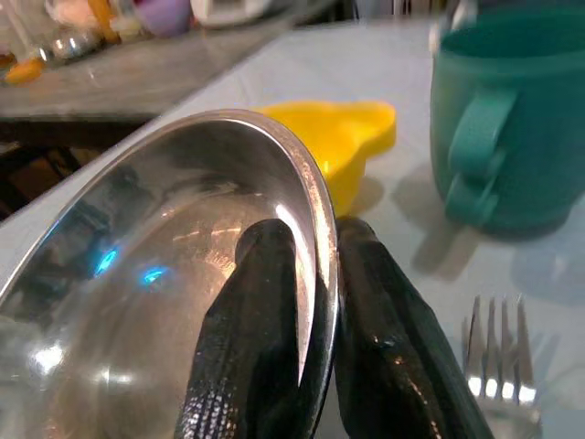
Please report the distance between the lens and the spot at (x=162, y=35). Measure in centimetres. 90.5
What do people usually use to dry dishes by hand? A dish towel
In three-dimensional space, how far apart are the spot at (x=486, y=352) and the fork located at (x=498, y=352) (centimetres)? 0.4
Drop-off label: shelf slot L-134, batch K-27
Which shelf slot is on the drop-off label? The shelf slot is L-134.
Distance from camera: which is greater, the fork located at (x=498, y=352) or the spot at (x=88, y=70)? spot at (x=88, y=70)
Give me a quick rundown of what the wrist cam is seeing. The black gripper fingers are closed over the rim of a shiny metal bowl, above a light-colored tabletop. A yellow container with a spout-like lip, a green mug and a fork are also on the table. Another surface with blurry items on it is in the background.
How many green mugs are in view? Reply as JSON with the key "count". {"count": 1}
